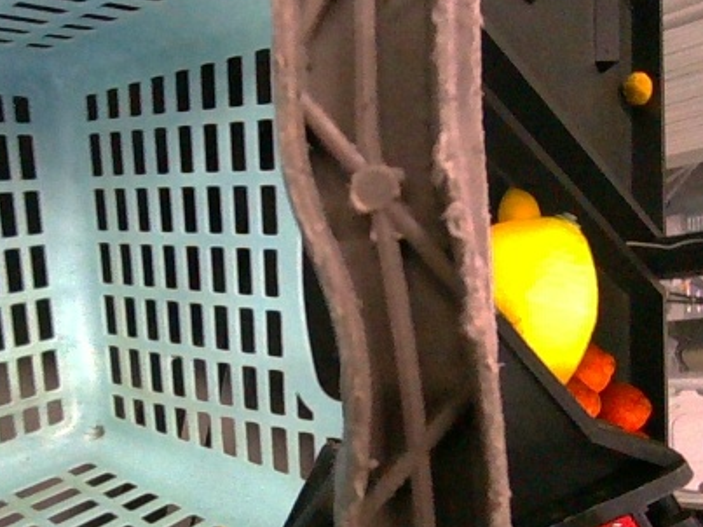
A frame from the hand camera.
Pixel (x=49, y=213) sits 340 mm from the camera.
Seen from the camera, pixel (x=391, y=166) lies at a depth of 71 mm.
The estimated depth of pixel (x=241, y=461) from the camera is 323 mm.
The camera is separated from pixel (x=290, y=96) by 69 mm.
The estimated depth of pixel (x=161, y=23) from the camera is 289 mm.
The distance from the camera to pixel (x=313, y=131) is 71 mm.
